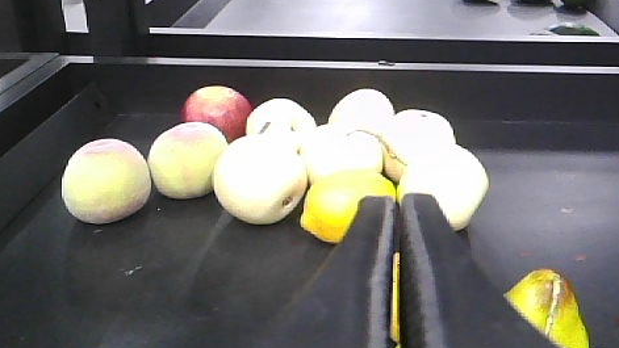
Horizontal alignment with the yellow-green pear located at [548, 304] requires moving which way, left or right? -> right
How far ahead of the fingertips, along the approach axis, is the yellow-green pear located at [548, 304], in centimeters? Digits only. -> 22.7
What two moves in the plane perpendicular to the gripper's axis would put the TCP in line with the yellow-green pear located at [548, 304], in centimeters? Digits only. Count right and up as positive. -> [9.8, -20.4]
